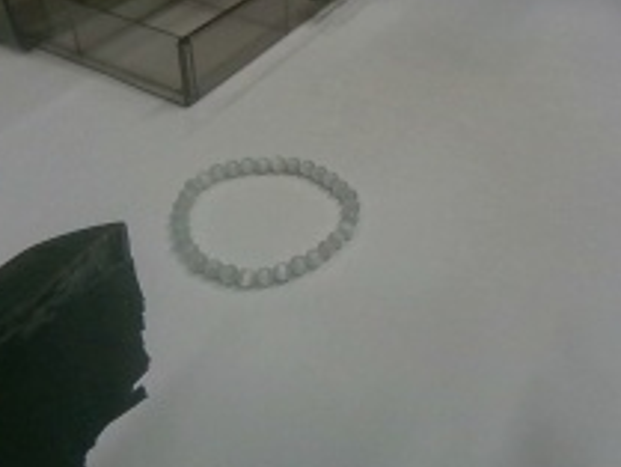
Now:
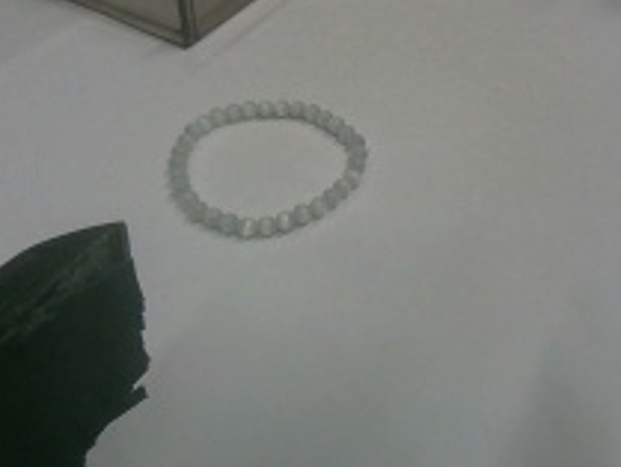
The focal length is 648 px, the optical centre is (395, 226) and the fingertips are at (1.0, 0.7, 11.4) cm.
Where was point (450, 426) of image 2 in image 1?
[440, 457]
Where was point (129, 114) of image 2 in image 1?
[132, 170]
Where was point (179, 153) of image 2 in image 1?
[181, 207]
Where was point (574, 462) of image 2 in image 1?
out of view
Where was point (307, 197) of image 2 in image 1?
[303, 249]
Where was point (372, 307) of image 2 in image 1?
[366, 352]
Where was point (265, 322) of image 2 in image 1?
[264, 366]
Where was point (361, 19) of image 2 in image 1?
[352, 78]
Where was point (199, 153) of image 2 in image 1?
[199, 207]
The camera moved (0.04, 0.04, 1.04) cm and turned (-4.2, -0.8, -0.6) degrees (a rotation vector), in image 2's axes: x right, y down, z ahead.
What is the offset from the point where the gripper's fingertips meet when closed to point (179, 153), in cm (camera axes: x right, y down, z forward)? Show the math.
Same point in image 1: (181, 207)
Lens distortion: small
Corrected for the turn = (181, 207) rotated by (4.2, 0.8, 0.6) degrees = (190, 157)
Shift in x = 190 - 179 = 11 px
Pixels from centre = 190 - 395 = -205 px
Depth = (focal length × move right - pixels from centre × move ahead) / shift = (648 × 0.04 - (-205) × 1.04) / 11 = (25.92 - (-213.2)) / 11 = 239.12 / 11 = 21.7 cm
Right of the camera = (x - centre x) × depth / focal length = (179 - 395) × 21.7 / 648 = -7.2 cm
Down from the camera = (y - centre y) × depth / focal length = (153 - 226) × 21.7 / 648 = -2.4 cm
From the fingertips = (right, down, depth) - fingertips = (-7.2, -2.4, 21.7) - (1.0, 0.7, 11.4) = (-8.2, -3.1, 10.3) cm
Would the fingertips close on that exact spot? no
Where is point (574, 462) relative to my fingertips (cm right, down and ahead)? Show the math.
Same point in image 1: out of view, so can't triangulate
Depth by eye ≈ 15.4 cm
Right of the camera = (x - centre x) × depth / focal length = (574 - 395) × 15.4 / 648 = 4.3 cm
Down from the camera = (y - centre y) × depth / focal length = (462 - 226) × 15.4 / 648 = 5.6 cm
From the fingertips = (right, down, depth) - fingertips = (4.3, 5.6, 15.4) - (1.0, 0.7, 11.4) = (3.3, 4.9, 4.0) cm
Would the fingertips close on that exact spot? no
